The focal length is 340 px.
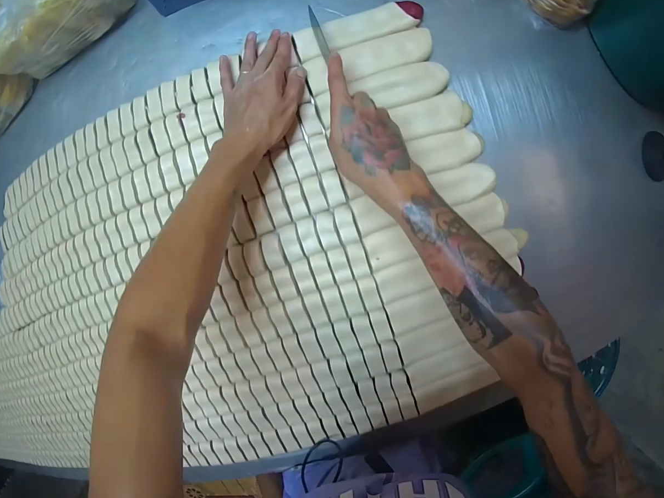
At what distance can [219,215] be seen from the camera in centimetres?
32.8

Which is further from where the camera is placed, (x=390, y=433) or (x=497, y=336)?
(x=390, y=433)

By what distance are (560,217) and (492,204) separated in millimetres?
157

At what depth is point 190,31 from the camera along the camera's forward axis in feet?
1.359

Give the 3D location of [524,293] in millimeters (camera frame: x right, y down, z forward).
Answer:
(183, 43, 284)

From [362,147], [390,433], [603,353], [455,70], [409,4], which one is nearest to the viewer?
[362,147]

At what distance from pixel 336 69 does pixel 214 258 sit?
0.255 metres

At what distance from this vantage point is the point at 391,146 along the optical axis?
0.334 metres

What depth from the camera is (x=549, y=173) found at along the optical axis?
469 mm

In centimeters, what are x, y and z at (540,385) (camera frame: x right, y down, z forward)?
(18.5, 12.4, 24.4)

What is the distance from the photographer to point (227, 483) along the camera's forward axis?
1395 mm

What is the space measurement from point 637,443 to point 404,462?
980mm

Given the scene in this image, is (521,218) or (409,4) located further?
(521,218)

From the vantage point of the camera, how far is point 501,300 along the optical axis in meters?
0.285

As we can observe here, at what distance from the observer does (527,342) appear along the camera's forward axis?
0.876 feet

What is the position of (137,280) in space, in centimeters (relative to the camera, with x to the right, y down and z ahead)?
(-17.5, 2.8, 26.7)

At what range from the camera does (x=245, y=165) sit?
368 millimetres

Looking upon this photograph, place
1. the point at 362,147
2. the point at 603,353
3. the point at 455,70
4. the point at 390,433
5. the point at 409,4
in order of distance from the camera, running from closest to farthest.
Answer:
the point at 362,147
the point at 409,4
the point at 455,70
the point at 390,433
the point at 603,353

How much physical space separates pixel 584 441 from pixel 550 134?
47.5 centimetres

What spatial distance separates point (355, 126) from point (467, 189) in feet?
0.666

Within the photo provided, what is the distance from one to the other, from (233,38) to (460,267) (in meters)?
0.441

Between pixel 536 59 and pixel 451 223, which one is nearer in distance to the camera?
pixel 451 223

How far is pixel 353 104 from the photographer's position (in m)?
0.342
